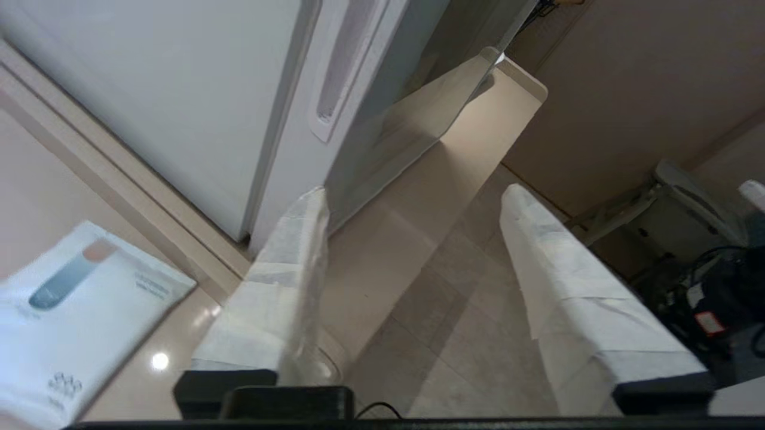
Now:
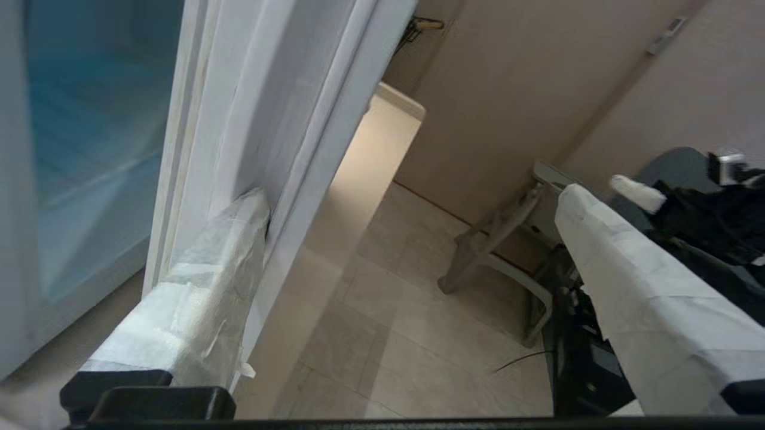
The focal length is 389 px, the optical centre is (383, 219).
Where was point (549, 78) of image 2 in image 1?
[698, 69]
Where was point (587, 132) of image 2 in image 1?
[734, 135]
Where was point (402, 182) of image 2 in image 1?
[506, 162]
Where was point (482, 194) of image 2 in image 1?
[589, 187]
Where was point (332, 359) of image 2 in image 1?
[411, 313]
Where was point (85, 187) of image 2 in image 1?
hidden
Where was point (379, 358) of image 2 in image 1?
[454, 324]
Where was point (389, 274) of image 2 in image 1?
[476, 249]
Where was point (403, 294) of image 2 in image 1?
[486, 270]
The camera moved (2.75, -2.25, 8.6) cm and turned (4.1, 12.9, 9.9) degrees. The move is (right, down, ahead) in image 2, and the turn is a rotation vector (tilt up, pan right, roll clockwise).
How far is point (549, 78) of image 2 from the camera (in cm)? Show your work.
Same point in image 1: (698, 69)
Lens distortion: small
Corrected for the turn = (698, 69) rotated by (-4.1, -12.9, -9.9) degrees = (546, 80)
Parallax in x = 546 - 549 = -3 px, too small to triangulate
Estimated depth ≈ 172.1 cm
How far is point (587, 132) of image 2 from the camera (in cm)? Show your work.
Same point in image 1: (734, 135)
Lens distortion: small
Corrected for the turn = (734, 135) rotated by (-4.1, -12.9, -9.9) degrees = (583, 131)
Parallax in x = 583 - 587 = -4 px, too small to triangulate
Estimated depth ≈ 175.5 cm
